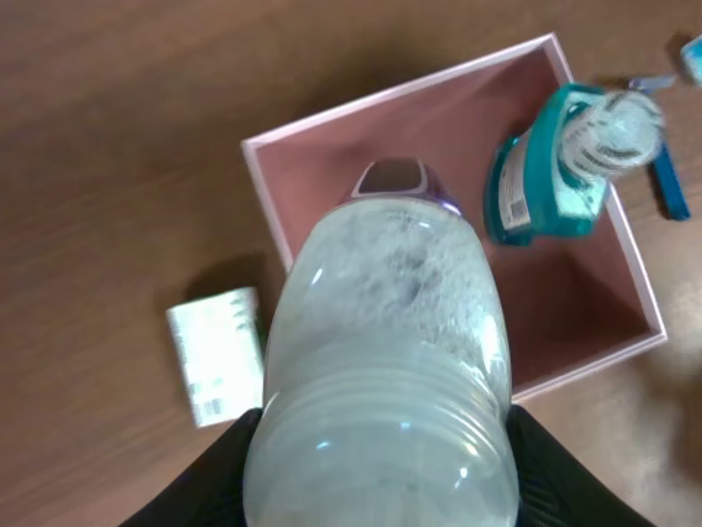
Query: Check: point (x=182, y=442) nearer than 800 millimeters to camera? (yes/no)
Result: yes
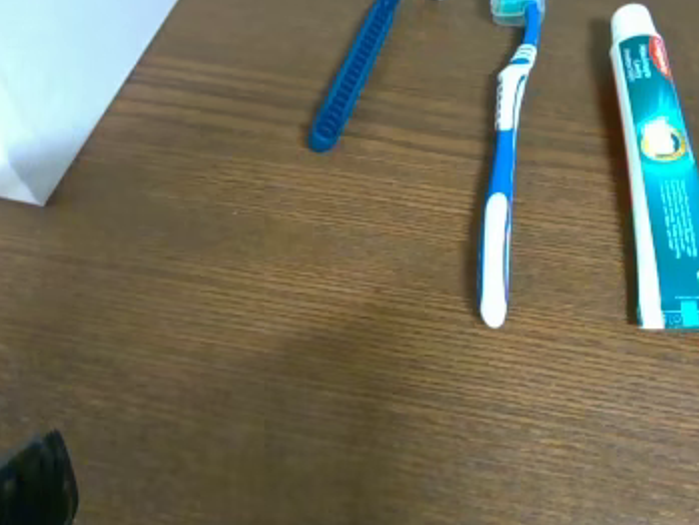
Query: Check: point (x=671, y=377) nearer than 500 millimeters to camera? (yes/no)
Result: yes
